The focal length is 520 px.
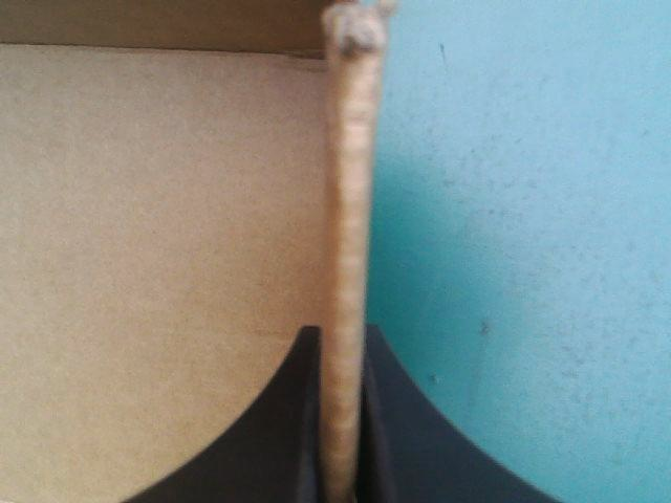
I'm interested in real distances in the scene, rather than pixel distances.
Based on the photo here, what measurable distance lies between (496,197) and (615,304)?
76 mm

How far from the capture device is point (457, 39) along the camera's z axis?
27.0 cm

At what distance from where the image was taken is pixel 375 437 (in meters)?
0.08

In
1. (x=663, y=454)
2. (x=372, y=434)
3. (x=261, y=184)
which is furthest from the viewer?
(x=663, y=454)

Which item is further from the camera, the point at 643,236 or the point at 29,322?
the point at 643,236

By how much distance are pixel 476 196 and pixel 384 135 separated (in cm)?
5.9

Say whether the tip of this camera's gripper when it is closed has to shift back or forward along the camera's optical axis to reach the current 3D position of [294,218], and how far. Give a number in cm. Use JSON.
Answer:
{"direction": "forward", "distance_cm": 4.6}

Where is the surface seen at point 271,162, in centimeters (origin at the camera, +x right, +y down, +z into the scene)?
(-2.0, -2.1, 16.7)

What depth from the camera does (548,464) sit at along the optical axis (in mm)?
261

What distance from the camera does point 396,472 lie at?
0.217 ft

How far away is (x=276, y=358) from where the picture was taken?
0.18 meters

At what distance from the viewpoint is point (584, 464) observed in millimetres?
257

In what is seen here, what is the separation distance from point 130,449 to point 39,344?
4.8 cm

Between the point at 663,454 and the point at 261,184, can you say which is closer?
the point at 261,184

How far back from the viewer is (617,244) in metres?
0.25

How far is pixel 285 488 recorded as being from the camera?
0.200 feet

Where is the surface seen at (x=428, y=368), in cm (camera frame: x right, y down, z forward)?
(5.0, 7.5, 27.5)

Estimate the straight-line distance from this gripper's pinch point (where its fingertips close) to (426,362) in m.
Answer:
0.17

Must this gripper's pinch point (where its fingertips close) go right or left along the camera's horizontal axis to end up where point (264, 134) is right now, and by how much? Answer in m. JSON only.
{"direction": "left", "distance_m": 0.024}

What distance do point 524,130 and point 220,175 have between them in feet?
0.55

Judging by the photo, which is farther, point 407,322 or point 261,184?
point 407,322

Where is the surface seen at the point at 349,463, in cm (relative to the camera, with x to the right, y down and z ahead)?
(0.3, 4.0, 8.9)

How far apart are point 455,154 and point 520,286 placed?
2.97 inches

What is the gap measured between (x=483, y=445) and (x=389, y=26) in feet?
0.72

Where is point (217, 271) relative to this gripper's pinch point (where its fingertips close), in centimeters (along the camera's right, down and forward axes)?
(-4.0, -1.7, 5.0)

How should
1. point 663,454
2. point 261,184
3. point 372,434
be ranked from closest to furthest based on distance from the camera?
point 372,434 < point 261,184 < point 663,454

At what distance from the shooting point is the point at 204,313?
0.17m
